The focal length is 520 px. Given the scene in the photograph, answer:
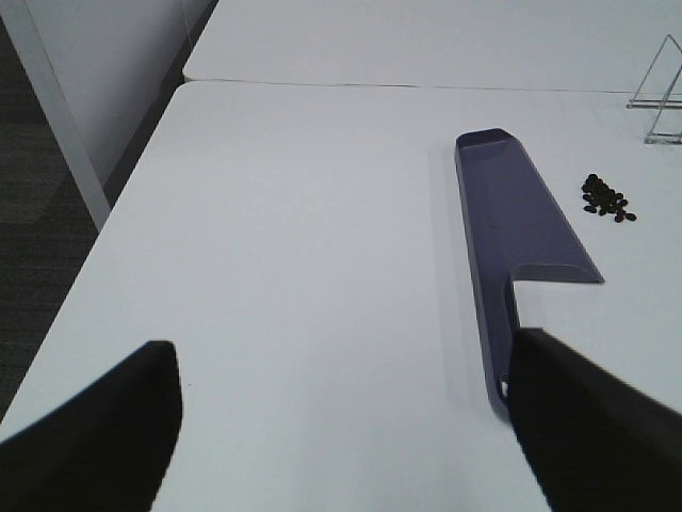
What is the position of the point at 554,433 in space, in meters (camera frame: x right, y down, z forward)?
(0.041, 0.038, 0.100)

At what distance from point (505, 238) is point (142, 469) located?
1.433 ft

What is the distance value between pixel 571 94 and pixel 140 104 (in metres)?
0.558

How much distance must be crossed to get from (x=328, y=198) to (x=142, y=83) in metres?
0.348

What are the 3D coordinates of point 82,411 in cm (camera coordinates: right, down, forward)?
(-4.2, 2.9, 8.7)

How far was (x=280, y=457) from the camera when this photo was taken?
356 millimetres

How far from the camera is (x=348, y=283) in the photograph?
0.460m

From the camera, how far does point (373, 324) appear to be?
0.431 metres

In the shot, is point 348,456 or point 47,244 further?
point 47,244

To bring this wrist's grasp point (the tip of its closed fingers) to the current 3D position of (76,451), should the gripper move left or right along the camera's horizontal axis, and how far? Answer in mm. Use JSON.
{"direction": "left", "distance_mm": 38}

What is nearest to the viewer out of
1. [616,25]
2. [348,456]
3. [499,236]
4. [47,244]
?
[348,456]

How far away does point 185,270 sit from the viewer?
1.536 ft

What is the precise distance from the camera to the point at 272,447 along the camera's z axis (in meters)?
0.360

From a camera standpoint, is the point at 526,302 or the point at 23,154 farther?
the point at 23,154

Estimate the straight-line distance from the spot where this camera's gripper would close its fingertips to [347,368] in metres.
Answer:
0.291

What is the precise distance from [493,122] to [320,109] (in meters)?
0.209

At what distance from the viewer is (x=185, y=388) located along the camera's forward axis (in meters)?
0.389

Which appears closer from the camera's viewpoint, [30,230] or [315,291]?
[315,291]

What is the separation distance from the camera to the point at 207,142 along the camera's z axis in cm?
59.6

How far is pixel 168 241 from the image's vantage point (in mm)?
491

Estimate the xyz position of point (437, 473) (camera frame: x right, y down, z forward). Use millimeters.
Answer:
(65, 158, 349)

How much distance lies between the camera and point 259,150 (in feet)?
1.923

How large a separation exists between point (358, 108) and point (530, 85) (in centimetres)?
22.8

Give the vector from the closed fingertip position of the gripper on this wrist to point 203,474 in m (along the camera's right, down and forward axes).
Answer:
(-0.089, 0.127, 0.228)

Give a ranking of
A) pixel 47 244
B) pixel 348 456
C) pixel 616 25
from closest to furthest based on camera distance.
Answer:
1. pixel 348 456
2. pixel 616 25
3. pixel 47 244

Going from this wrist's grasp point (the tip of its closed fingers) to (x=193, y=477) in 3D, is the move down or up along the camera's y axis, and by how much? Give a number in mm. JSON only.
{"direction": "down", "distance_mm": 128}

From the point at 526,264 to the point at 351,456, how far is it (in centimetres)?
22.8
